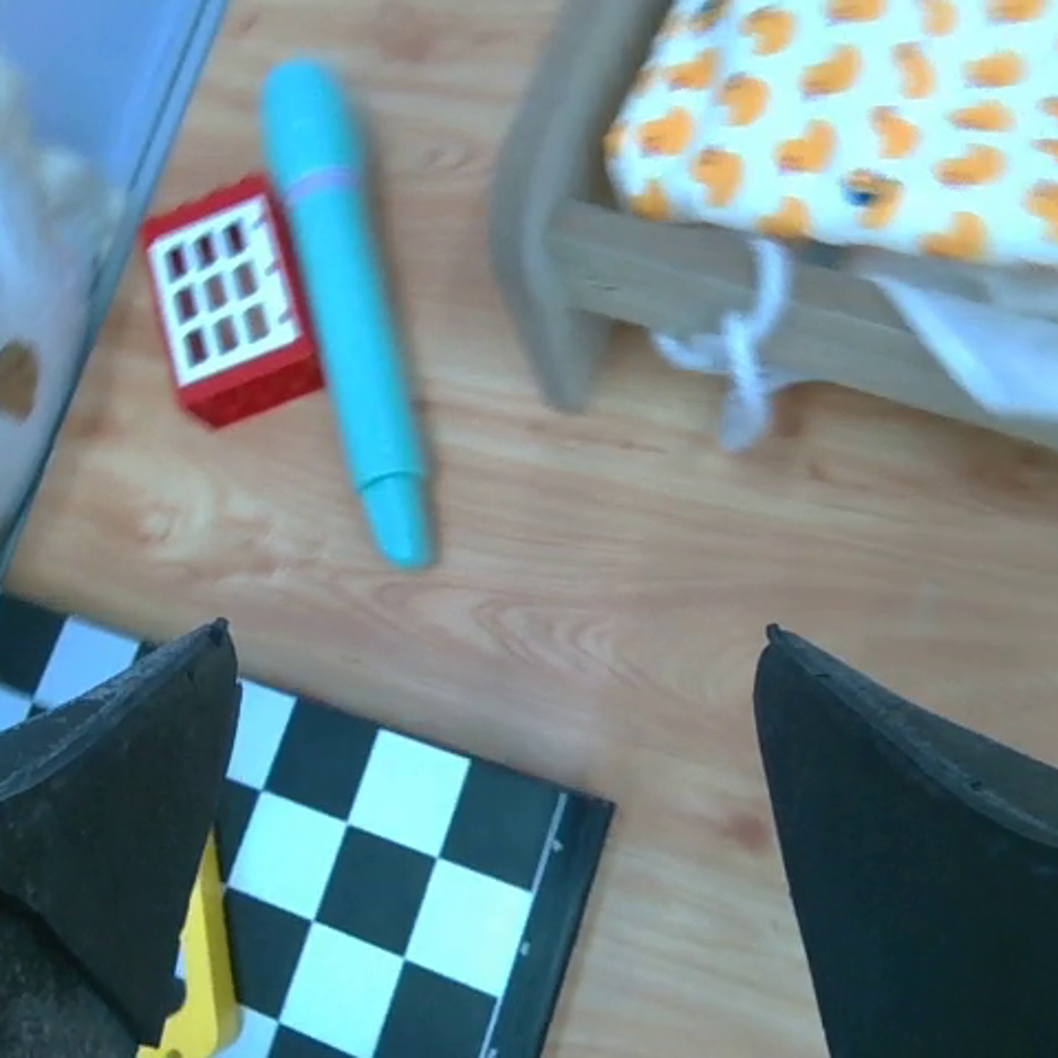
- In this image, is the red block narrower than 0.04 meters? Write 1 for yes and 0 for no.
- 0
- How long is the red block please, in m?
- Around 0.101 meters, longest side.
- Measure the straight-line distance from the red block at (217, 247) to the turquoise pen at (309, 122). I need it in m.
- Straight line: 0.069 meters.
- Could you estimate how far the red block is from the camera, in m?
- 0.420 meters.
